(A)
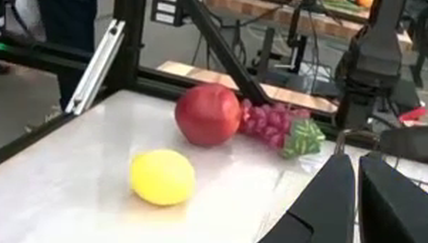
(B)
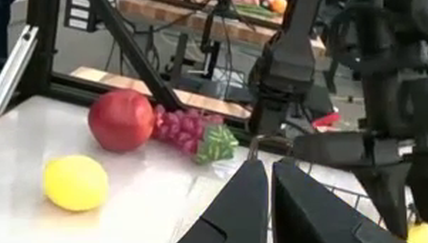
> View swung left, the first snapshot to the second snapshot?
no
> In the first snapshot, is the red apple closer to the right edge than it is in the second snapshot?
yes
